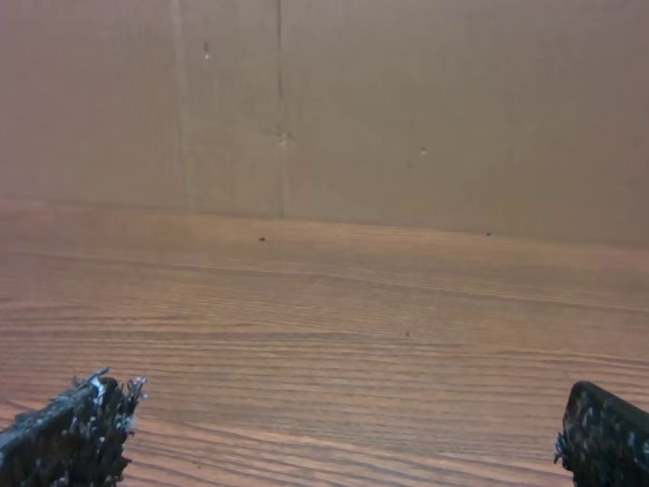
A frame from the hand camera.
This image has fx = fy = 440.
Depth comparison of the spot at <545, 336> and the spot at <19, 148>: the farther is the spot at <19, 148>.
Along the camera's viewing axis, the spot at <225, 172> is 0.65 metres out.
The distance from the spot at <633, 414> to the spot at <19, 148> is 0.82 metres.
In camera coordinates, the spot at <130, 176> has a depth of 0.68 metres.
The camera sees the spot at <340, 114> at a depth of 0.58 metres.
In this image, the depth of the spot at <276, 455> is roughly 0.29 metres.
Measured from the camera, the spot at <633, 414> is 0.07 metres away.
